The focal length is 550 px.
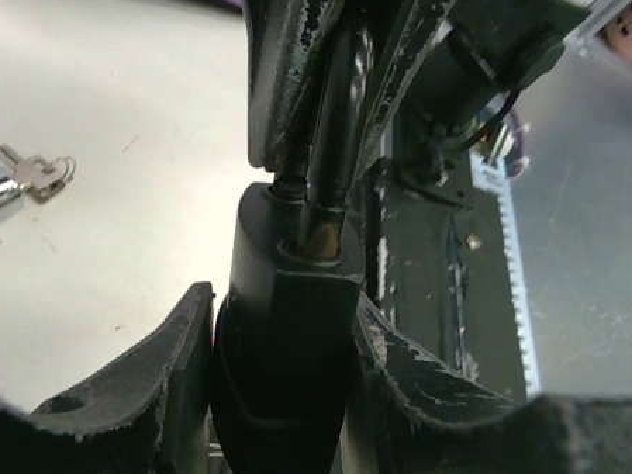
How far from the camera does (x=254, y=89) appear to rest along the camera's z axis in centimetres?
11.1

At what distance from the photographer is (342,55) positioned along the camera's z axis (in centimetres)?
8.9

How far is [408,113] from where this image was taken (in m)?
0.45

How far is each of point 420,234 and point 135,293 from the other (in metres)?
0.21

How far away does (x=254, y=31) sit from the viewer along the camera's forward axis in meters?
0.11

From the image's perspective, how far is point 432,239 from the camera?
0.40 metres

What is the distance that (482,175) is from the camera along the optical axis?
1.539 feet

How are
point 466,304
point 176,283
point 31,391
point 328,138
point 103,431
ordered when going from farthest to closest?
point 466,304, point 176,283, point 31,391, point 328,138, point 103,431

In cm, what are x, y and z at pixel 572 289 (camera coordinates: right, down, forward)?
(20.3, 4.1, 44.8)

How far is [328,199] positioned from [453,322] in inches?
11.85

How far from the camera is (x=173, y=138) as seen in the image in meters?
0.34

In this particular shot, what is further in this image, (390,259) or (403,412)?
(390,259)

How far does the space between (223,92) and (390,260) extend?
6.51 inches

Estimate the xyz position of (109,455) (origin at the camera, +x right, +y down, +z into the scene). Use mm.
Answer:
(-21, 22, 55)

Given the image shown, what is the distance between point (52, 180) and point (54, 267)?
0.148 ft

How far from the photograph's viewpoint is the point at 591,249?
1.604ft

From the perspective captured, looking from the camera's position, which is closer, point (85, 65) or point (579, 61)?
point (85, 65)

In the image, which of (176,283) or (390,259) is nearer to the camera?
(176,283)

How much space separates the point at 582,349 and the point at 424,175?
17.4 centimetres

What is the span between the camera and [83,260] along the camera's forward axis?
0.28m

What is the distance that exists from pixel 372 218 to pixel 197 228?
0.452ft

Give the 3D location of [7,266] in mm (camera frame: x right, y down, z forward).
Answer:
(-150, 14, 258)

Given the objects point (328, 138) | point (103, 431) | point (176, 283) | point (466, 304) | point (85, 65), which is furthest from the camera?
point (466, 304)
